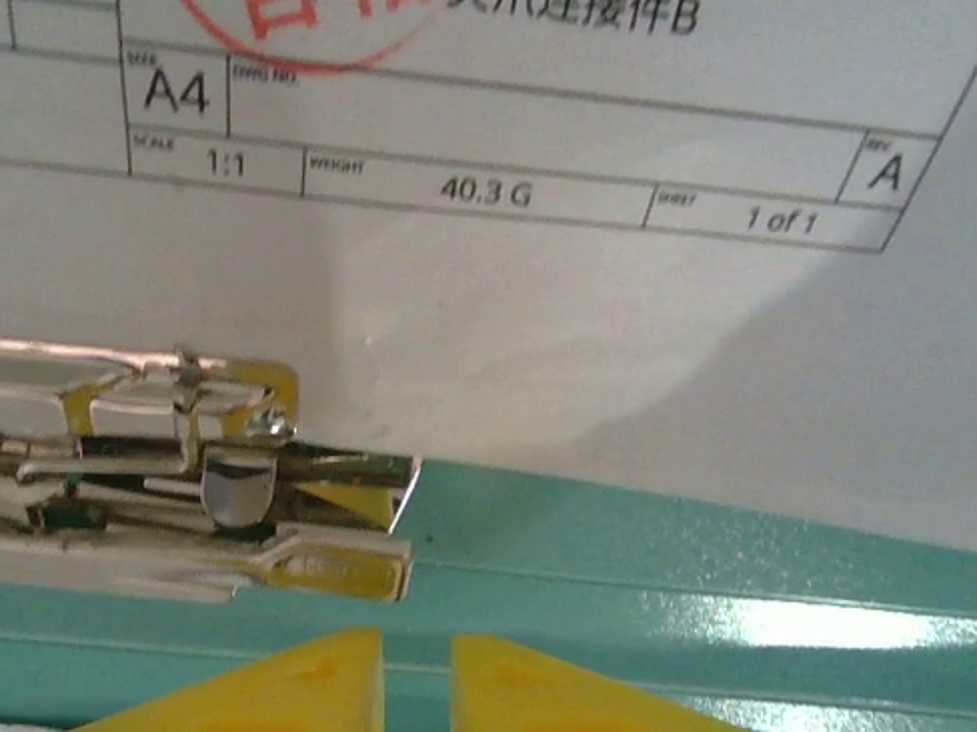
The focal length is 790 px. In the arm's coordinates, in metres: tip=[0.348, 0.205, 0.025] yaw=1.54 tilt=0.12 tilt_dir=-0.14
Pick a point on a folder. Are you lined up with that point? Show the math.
Folder: at (735, 561)
Going straight down, the gripper lands at: (420, 607)
Error right in the picture ≈ 0.040 m
Error up in the picture ≈ 0.008 m
Picture right, in the arm's axes = (cos(yaw), sin(yaw)) = (cos(1.54), sin(1.54)) = (0.031, 1.000)
Picture up, in the arm's axes = (-sin(yaw), cos(yaw)) = (-1.000, 0.031)
Move = error right × picture right + error up × picture up = 0.040 × (0.031, 1.000) + 0.008 × (-1.000, 0.031) = (-0.007, 0.040) m
Goal = tip + move = (0.348, 0.205) + (-0.007, 0.040) = (0.341, 0.245) m
Distance to move = √((-0.007)² + 0.040²) = 0.041 m
Lined up (within 0.02 m)? 0.041 ≥ 0.02, so no
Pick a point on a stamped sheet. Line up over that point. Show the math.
Stamped sheet: at (575, 281)
Going straight down, the gripper lands at: (420, 607)
Error right in the picture ≈ 0.015 m
Error up in the picture ≈ 0.046 m
Picture right, in the arm's axes = (cos(yaw), sin(yaw)) = (cos(1.54), sin(1.54)) = (0.031, 1.000)
Picture up, in the arm's axes = (-sin(yaw), cos(yaw)) = (-1.000, 0.031)
Move = error right × picture right + error up × picture up = 0.015 × (0.031, 1.000) + 0.046 × (-1.000, 0.031) = (-0.046, 0.016) m
Goal = tip + move = (0.348, 0.205) + (-0.046, 0.016) = (0.302, 0.221) m
Distance to move = √((-0.046)² + 0.016²) = 0.049 m
Lined up before the move (within 0.02 m)? 0.049 ≥ 0.02, so no
